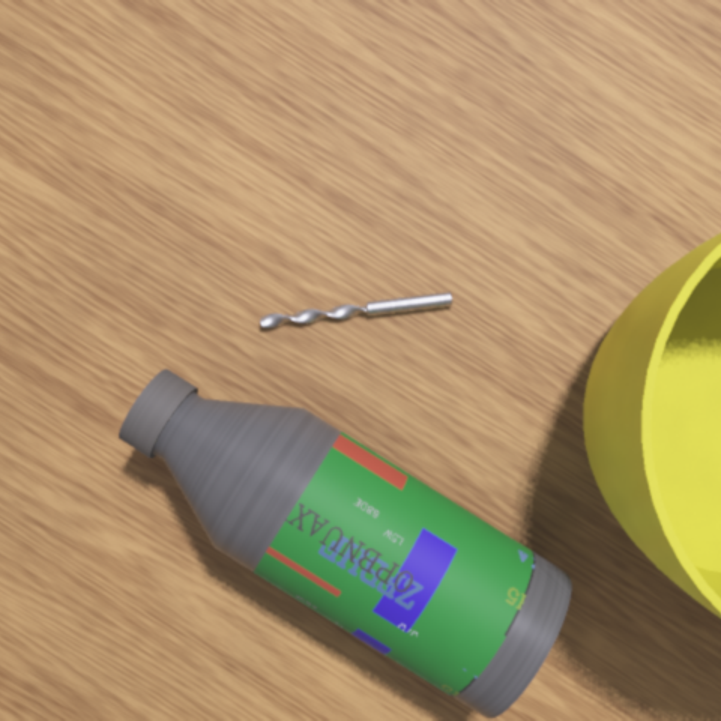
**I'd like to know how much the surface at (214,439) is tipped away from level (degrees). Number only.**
30

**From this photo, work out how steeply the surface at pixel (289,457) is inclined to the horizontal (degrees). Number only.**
29

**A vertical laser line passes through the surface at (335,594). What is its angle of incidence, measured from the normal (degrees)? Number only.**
34

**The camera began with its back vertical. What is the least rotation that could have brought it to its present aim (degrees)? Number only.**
88

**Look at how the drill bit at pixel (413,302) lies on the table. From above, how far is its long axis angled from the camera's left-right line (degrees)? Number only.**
7

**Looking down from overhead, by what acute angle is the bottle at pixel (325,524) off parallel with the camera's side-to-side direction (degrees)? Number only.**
32

